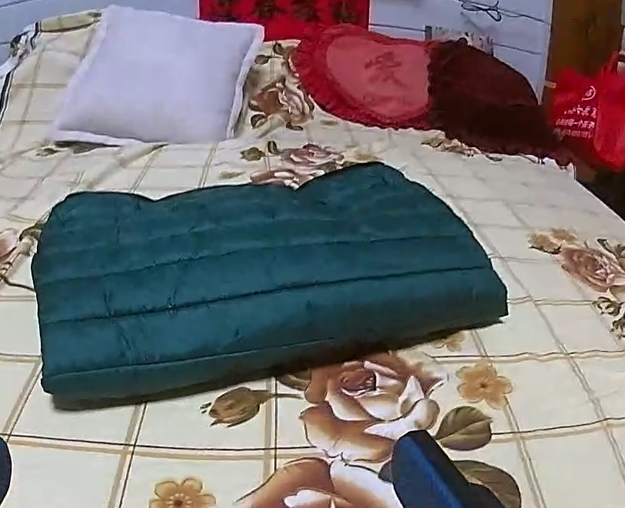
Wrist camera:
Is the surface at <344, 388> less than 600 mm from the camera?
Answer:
Yes.
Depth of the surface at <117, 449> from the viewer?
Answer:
The estimated depth of the surface at <117, 449> from the camera is 312 mm.
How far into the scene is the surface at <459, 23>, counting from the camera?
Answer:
The distance from the camera to the surface at <459, 23> comes out to 1303 mm.
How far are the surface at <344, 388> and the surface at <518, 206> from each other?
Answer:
Straight-line distance, the surface at <344, 388> to the surface at <518, 206>: 554 mm.
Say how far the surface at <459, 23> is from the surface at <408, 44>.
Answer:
Between the surface at <459, 23> and the surface at <408, 44>, the distance is 215 mm.
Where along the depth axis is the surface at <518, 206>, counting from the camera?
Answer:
The distance from the camera to the surface at <518, 206> is 786 mm.
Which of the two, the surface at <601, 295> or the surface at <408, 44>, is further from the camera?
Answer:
Comparing how far the surface at <601, 295> and the surface at <408, 44> are from the camera, the farther is the surface at <408, 44>.
